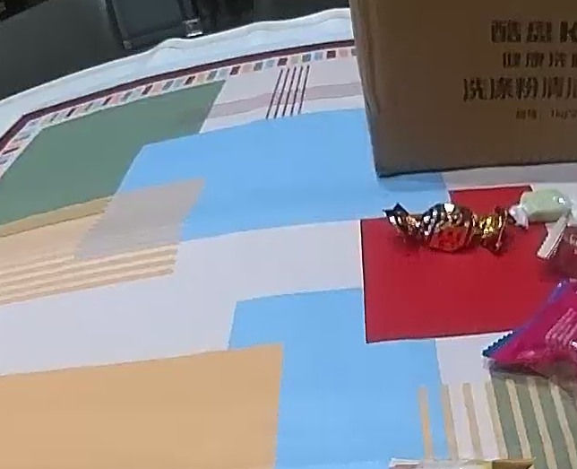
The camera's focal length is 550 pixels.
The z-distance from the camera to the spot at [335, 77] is 47.3 centimeters.
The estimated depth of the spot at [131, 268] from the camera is 30.1 centimeters.
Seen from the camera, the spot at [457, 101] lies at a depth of 28.5 centimeters.
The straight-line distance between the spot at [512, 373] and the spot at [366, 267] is 8.9 centimeters.
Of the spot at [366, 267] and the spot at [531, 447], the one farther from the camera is the spot at [366, 267].
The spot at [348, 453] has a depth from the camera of 18.3 centimeters.
